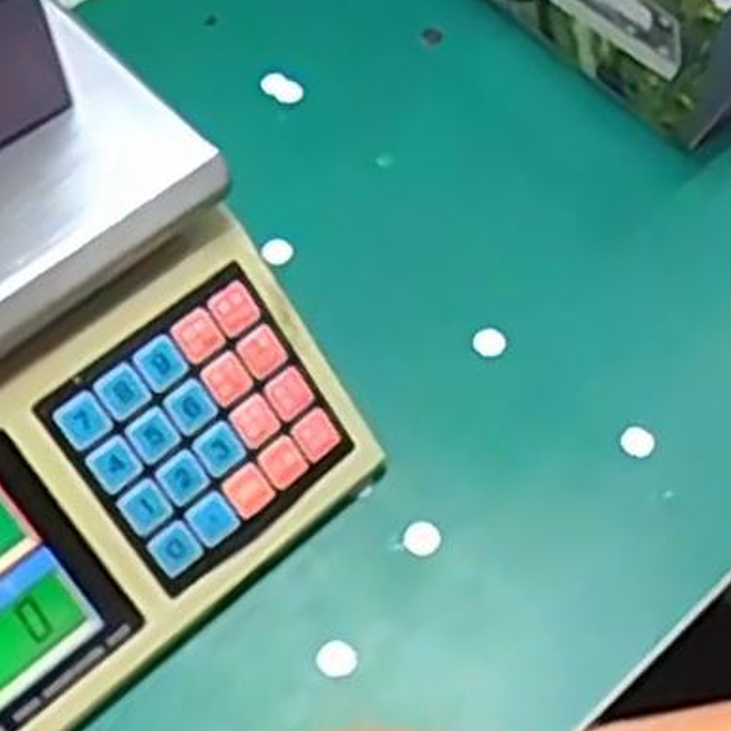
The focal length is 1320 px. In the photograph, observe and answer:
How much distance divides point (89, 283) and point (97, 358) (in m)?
0.02

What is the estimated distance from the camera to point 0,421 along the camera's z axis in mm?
383

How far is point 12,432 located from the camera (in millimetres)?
384

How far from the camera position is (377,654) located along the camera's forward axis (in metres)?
0.42

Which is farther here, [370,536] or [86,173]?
[370,536]

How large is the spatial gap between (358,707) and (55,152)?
18.9 centimetres

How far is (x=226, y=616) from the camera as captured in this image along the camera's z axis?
0.42 meters

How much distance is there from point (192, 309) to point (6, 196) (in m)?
0.06

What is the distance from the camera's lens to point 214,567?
0.42 metres

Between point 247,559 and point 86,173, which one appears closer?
point 86,173

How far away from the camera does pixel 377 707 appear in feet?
1.35

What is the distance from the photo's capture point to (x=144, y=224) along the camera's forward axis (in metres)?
0.38

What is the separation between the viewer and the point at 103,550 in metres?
0.40

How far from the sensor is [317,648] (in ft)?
1.37

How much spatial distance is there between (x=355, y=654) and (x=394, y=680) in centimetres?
1.5

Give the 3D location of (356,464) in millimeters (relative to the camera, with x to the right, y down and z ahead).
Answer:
(-3, 32, 434)

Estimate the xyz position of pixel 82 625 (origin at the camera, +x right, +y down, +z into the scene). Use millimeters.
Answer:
(-83, 77, 400)

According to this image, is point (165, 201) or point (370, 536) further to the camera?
point (370, 536)

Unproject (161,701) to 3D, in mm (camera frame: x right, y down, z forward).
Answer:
(-61, 102, 410)

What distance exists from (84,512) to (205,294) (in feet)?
0.24

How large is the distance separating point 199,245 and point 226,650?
126 mm
